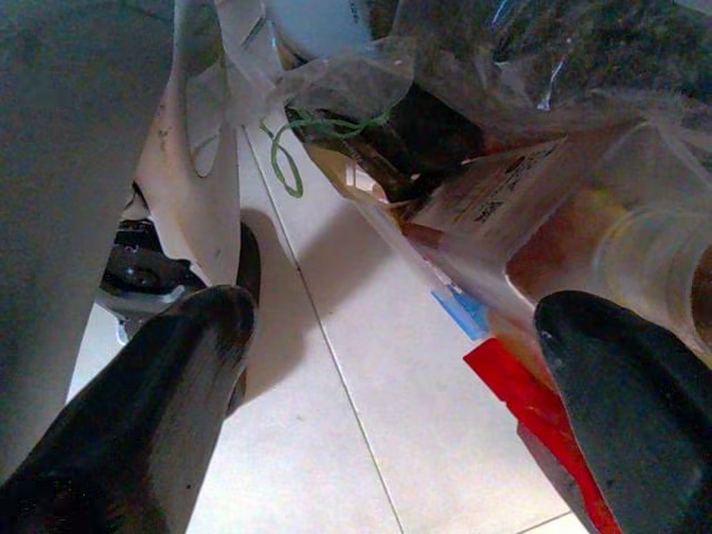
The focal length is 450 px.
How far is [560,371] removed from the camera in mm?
92

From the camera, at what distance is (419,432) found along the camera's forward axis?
1.820ft

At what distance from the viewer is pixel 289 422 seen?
21.53 inches

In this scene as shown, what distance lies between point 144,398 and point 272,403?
1.672 ft

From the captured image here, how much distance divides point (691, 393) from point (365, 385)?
19.84 inches

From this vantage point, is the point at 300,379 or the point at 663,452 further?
the point at 300,379

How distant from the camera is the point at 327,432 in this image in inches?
21.69

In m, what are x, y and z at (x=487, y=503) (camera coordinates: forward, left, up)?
(0.566, -0.164, -0.304)

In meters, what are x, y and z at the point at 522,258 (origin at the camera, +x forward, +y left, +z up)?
(0.128, -0.047, 0.001)

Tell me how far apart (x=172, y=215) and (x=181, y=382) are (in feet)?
0.59

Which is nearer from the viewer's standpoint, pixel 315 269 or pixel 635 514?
pixel 635 514

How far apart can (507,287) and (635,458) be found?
0.223ft

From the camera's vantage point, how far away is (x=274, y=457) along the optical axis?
0.55m

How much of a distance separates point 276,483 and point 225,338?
1.770 ft

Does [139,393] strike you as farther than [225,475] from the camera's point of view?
No

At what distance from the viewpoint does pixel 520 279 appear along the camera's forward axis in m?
0.13

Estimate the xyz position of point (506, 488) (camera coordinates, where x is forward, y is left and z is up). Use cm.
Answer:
(56.3, -18.7, -28.4)

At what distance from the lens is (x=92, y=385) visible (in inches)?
2.55

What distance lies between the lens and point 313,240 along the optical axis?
1.730 feet

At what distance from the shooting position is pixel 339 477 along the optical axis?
1.830 feet

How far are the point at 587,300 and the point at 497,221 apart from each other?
0.229 feet
